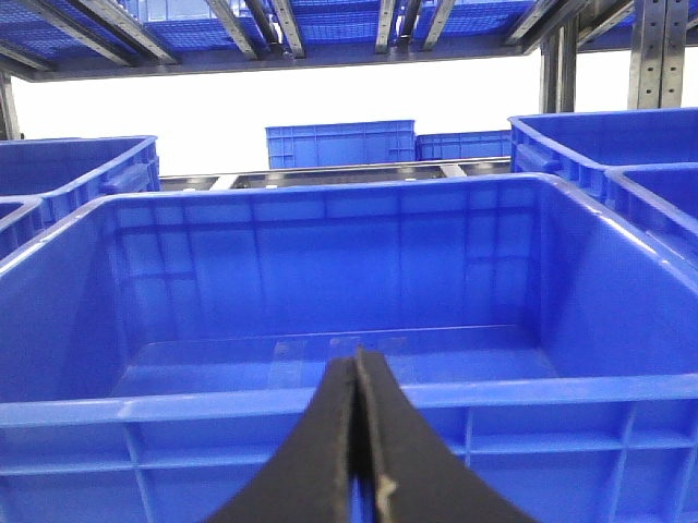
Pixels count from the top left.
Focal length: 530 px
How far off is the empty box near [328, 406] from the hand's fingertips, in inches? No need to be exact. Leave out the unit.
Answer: 1
